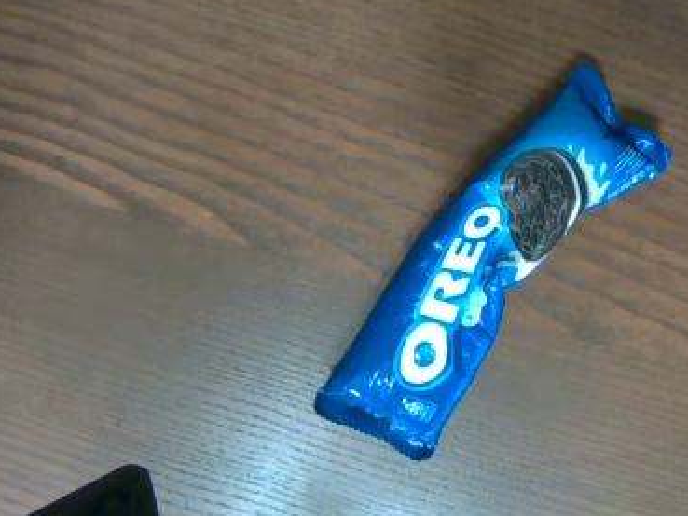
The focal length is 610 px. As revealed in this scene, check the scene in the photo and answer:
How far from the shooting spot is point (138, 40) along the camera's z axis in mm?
311

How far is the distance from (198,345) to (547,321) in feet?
0.560

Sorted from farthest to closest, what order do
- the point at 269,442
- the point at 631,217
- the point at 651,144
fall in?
the point at 269,442 > the point at 631,217 > the point at 651,144

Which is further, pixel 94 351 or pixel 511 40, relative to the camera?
pixel 94 351

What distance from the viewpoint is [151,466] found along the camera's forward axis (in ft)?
1.026

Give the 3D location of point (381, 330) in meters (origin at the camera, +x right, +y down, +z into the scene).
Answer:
(0.018, 0.033, 0.274)

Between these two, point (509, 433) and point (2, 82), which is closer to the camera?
point (509, 433)

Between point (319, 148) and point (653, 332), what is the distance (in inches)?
7.31

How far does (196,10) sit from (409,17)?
0.331 ft

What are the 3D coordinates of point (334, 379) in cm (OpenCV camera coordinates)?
(-0.4, 5.7, 28.6)

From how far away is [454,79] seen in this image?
289 millimetres

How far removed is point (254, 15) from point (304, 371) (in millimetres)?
172

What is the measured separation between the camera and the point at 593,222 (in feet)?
0.918

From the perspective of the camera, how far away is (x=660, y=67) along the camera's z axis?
0.274m

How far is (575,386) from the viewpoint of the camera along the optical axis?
0.924 feet

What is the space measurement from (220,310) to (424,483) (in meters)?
0.131

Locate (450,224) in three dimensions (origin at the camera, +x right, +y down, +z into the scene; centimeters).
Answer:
(4.8, -1.5, 26.6)

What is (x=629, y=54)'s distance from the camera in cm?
27.7

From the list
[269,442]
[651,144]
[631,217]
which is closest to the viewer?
[651,144]

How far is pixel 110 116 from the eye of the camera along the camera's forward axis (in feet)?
1.027

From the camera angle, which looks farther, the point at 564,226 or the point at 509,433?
the point at 509,433

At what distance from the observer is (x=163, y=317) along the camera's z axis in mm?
311

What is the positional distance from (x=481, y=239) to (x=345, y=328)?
8.2 centimetres
